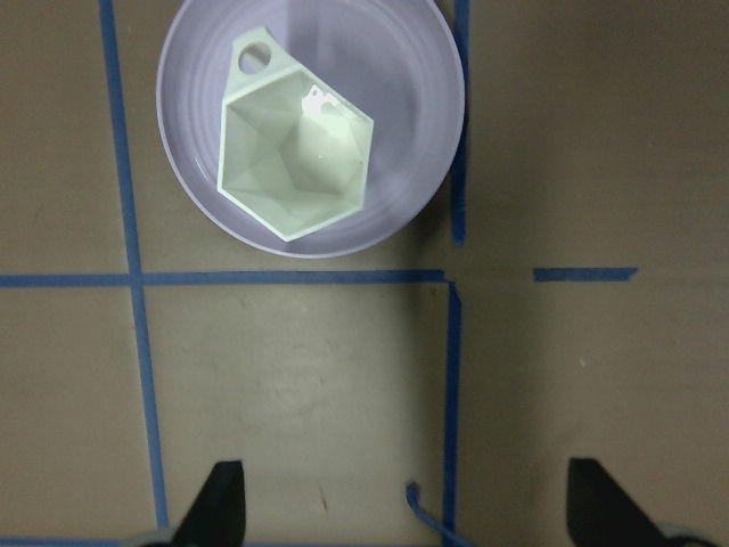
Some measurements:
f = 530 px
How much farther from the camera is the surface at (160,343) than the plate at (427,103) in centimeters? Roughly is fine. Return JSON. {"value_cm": 6}
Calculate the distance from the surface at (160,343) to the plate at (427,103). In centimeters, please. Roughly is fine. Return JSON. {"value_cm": 27}
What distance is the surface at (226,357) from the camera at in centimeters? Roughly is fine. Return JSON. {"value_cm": 41}
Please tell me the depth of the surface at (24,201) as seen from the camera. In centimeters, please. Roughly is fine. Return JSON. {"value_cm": 39}
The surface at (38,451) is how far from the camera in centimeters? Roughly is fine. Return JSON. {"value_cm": 43}
